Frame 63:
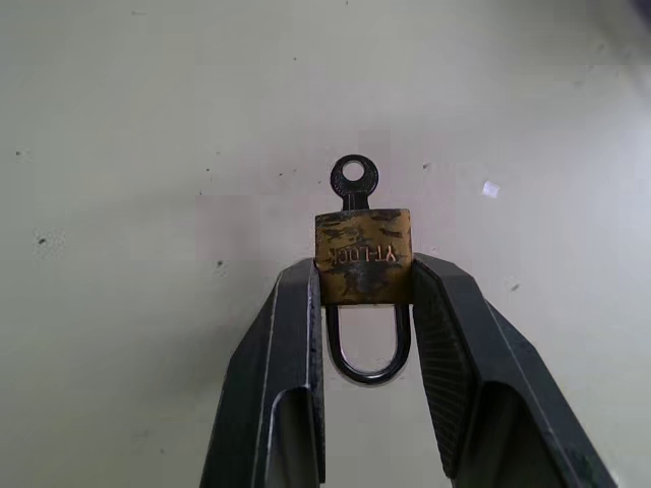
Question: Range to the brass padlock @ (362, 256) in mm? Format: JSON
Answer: {"result_mm": 95}

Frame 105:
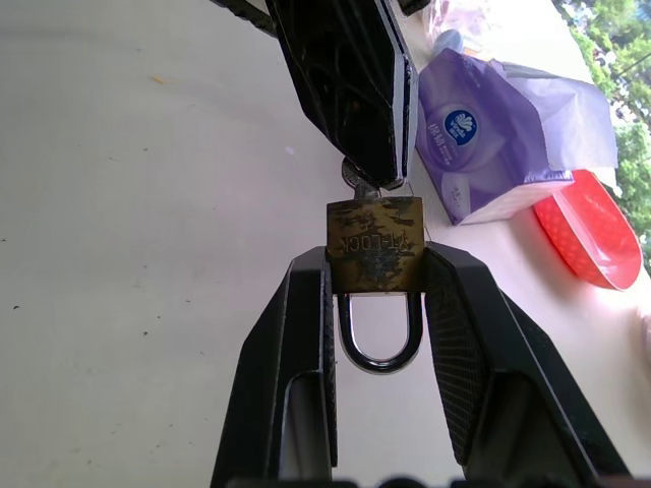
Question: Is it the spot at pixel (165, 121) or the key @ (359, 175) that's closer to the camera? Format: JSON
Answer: {"result": "key @ (359, 175)"}

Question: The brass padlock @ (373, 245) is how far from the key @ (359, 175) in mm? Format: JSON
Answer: {"result_mm": 26}

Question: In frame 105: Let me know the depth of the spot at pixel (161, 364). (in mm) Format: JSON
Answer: {"result_mm": 156}

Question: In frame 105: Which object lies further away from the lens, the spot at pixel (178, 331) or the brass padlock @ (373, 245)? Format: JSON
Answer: {"result": "spot at pixel (178, 331)"}

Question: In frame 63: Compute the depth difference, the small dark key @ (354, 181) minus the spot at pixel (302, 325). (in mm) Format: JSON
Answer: {"result_mm": 33}

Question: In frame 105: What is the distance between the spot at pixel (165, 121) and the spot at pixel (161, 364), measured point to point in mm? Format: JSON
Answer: {"result_mm": 121}

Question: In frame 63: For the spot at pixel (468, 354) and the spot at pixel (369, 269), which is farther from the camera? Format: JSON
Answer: {"result": "spot at pixel (369, 269)"}

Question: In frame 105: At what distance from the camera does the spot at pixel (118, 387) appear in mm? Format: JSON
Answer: {"result_mm": 144}

